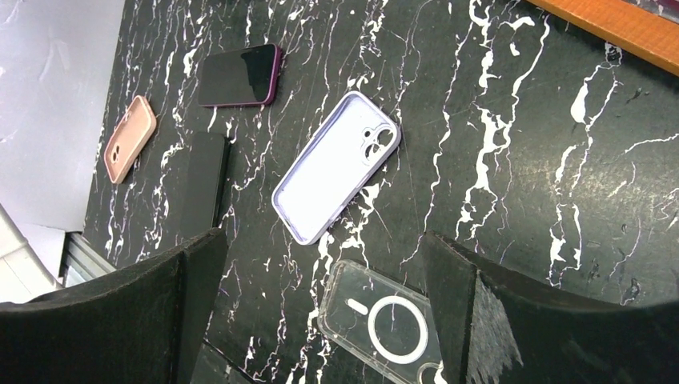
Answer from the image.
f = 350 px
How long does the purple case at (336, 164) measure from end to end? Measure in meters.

0.153

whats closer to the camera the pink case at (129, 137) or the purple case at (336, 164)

purple case

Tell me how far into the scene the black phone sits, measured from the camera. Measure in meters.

0.458

